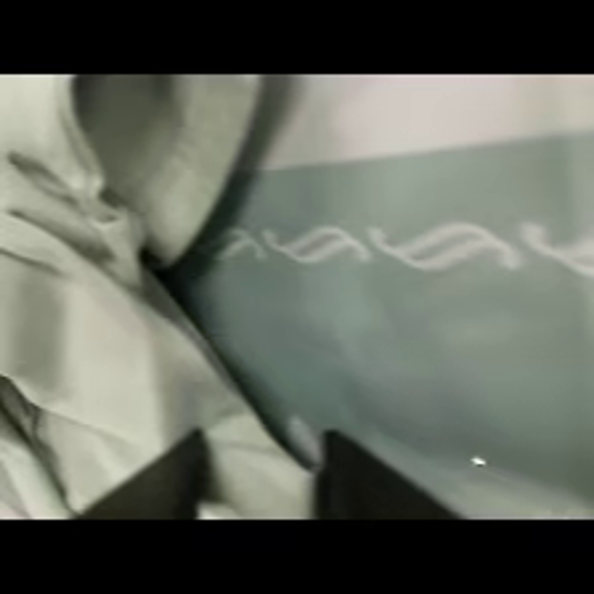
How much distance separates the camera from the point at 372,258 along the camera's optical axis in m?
0.160

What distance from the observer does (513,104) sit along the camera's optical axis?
0.120m

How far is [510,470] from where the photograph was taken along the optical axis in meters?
0.153

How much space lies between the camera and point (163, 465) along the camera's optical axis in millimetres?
162

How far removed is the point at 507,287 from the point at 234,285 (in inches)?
3.61

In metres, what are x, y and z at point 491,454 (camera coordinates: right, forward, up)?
(0.060, 0.155, -0.032)

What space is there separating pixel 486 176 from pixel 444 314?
0.034 metres

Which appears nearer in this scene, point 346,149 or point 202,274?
point 346,149

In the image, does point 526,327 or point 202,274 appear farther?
point 202,274

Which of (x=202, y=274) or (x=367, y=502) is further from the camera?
(x=202, y=274)

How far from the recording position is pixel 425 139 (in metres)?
0.136

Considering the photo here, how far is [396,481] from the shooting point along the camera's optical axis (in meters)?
0.151

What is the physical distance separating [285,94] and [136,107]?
47mm

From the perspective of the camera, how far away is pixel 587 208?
118 millimetres

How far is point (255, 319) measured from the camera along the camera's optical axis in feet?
0.665

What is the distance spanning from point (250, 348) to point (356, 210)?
0.069m

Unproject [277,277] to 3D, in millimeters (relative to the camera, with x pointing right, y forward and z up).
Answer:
(6, 188, 16)

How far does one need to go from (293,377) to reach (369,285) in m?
0.052

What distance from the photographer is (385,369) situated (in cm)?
17.0

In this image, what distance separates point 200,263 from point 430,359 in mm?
88

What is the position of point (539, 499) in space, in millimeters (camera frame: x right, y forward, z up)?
(69, 150, -42)
